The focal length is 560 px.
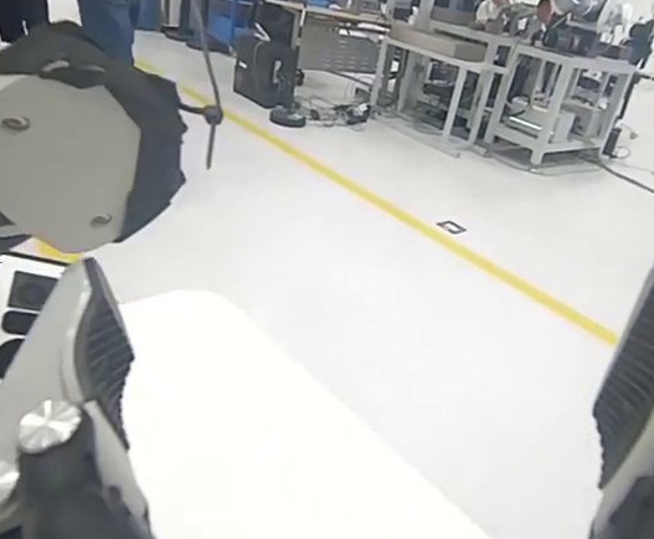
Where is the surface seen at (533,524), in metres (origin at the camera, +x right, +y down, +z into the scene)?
(0.495, 0.595, 1.326)

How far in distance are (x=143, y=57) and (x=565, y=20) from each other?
3348 millimetres

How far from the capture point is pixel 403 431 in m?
1.542

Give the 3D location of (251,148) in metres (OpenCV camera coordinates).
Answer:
(-0.432, -0.739, 3.282)

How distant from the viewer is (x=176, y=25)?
5.378 metres

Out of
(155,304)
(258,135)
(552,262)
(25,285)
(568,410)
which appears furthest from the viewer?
(258,135)

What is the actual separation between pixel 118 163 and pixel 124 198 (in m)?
0.012

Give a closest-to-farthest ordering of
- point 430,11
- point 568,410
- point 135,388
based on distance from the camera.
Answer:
1. point 135,388
2. point 568,410
3. point 430,11

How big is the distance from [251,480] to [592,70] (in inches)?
158.68

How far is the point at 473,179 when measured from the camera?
3.484 meters

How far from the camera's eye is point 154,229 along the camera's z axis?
2.299 m

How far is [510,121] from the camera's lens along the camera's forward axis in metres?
4.055

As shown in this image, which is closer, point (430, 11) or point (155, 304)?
point (155, 304)

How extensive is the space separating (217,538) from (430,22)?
4.541 metres

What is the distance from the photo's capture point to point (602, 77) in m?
4.092

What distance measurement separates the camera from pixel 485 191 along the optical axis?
3.328m

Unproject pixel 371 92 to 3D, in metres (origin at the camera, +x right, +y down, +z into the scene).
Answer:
(0.381, -1.458, 4.366)

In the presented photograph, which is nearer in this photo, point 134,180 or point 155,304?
point 134,180

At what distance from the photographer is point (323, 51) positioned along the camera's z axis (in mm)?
4508

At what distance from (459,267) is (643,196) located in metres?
2.272

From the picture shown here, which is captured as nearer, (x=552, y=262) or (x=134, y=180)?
(x=134, y=180)

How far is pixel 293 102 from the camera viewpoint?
13.228 ft

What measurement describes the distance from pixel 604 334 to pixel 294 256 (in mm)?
1276
